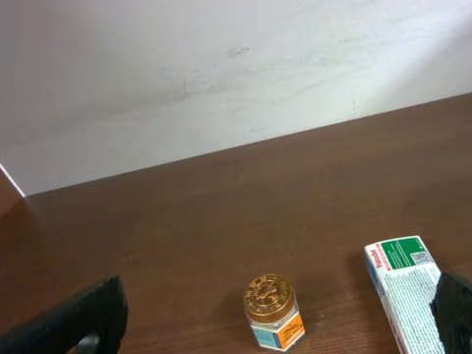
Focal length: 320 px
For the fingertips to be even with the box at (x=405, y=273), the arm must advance 12.7 centimetres.
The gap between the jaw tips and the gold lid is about 15.5 centimetres.
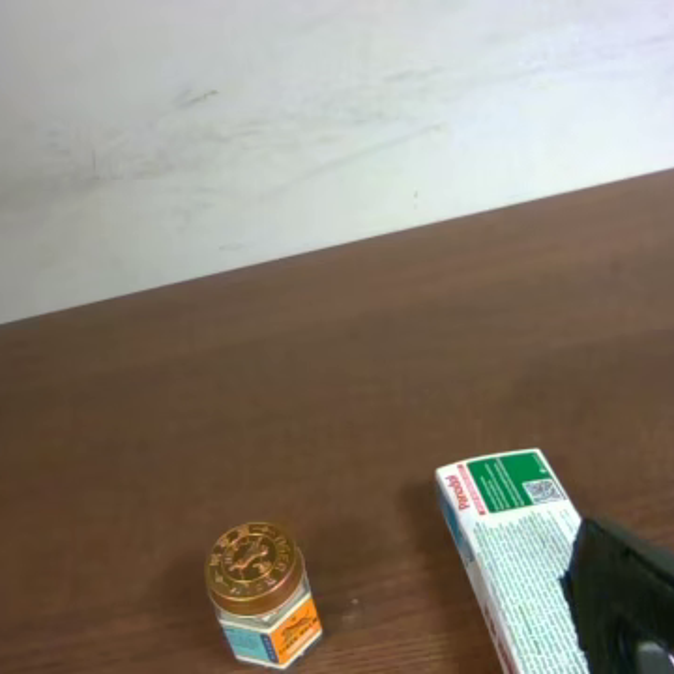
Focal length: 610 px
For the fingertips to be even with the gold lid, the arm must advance 10.7 centimetres.
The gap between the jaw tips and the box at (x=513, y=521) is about 19.6 centimetres.
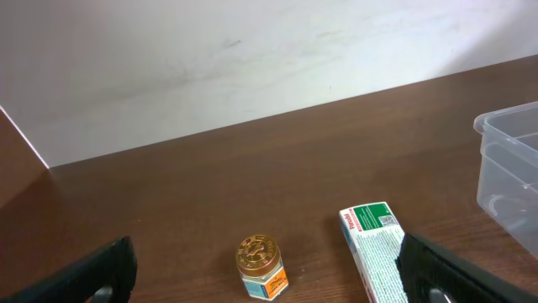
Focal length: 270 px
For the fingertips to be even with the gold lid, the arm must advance 10.7 centimetres.
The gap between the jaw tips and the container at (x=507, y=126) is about 28.6 centimetres.
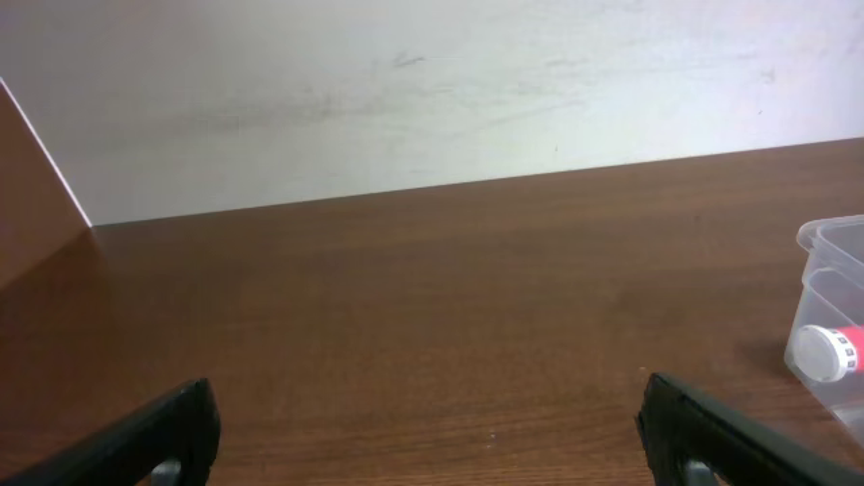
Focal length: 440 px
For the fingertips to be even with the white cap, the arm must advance 13.5 centimetres.
